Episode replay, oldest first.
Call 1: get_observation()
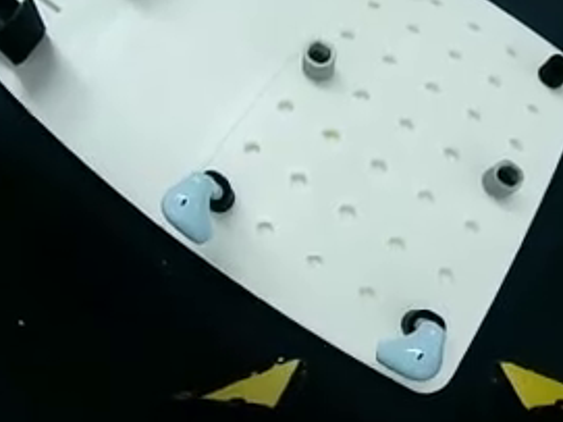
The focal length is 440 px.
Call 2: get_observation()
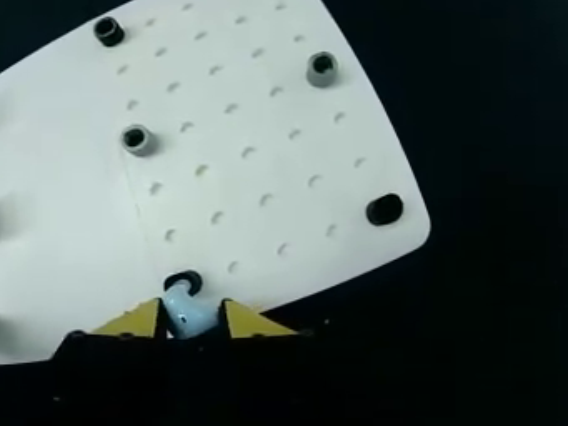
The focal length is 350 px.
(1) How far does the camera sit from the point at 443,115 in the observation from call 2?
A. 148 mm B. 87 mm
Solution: A. 148 mm
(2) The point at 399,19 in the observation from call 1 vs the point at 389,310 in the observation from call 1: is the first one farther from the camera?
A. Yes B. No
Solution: A. Yes
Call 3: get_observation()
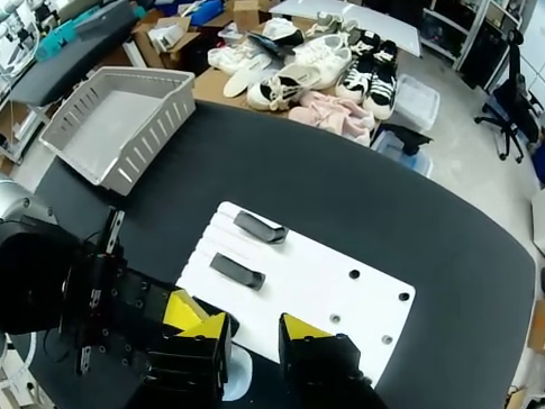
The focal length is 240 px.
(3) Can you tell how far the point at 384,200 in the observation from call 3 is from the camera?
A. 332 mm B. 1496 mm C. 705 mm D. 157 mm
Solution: A. 332 mm
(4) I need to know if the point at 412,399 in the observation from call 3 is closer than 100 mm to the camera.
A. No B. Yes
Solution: A. No
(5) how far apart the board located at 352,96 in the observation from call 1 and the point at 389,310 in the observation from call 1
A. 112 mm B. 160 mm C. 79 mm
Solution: C. 79 mm
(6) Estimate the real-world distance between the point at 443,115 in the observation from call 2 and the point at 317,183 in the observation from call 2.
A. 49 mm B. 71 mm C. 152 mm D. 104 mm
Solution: B. 71 mm
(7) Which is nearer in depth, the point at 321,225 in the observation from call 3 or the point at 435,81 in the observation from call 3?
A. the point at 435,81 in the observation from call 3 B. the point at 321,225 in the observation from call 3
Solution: B. the point at 321,225 in the observation from call 3
